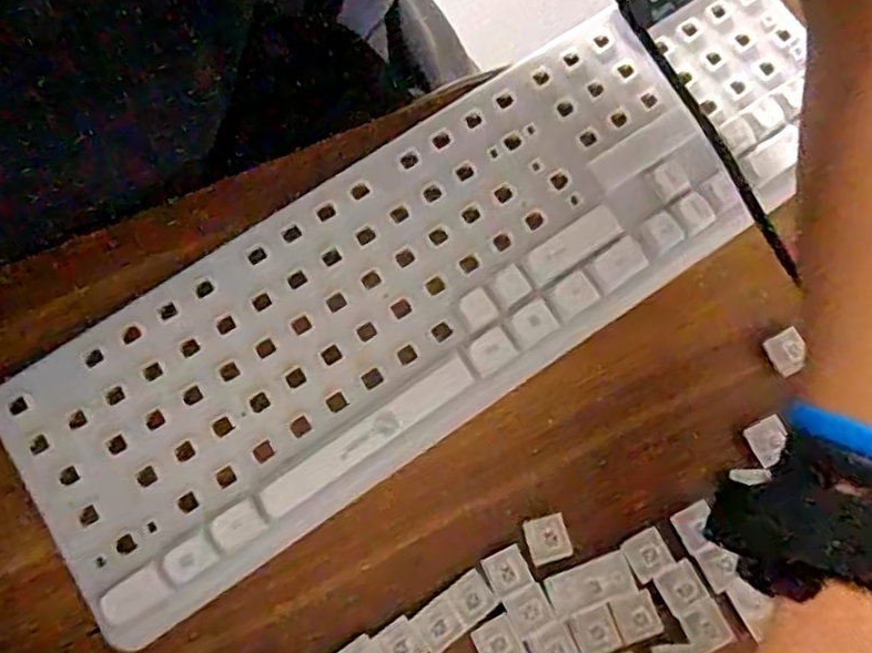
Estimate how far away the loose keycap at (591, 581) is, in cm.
30.9
